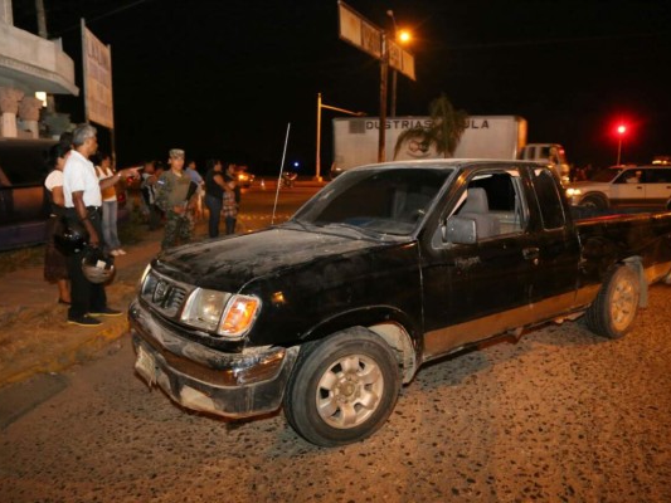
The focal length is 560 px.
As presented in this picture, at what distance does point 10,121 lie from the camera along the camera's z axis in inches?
575

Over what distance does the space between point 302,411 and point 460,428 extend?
115cm

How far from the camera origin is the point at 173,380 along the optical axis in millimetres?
3367

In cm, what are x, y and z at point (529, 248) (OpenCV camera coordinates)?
(152, -2, 440)

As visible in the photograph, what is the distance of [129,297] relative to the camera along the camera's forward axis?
678 centimetres

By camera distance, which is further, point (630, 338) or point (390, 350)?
point (630, 338)

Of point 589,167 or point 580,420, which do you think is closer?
point 580,420

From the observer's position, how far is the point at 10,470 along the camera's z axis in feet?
10.6

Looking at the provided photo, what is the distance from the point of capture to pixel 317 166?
46.5 metres

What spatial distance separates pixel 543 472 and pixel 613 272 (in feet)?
9.10

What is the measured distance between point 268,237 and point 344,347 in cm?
129

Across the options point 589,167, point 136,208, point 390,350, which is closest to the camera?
point 390,350

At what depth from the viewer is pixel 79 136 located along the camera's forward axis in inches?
203

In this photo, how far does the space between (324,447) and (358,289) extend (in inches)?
39.4

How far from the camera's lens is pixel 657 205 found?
1653cm

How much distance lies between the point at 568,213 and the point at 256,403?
3199 mm

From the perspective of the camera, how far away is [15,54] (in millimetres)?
12942

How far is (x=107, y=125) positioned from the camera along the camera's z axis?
1601 cm

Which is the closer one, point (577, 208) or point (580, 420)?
point (580, 420)

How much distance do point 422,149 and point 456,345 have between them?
2389 cm

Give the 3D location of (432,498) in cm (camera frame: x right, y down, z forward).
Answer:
(51, 130, 296)

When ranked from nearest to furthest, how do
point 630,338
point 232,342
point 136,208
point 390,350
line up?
point 232,342, point 390,350, point 630,338, point 136,208

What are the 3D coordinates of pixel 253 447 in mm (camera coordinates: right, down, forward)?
(-516, 1233, 3525)
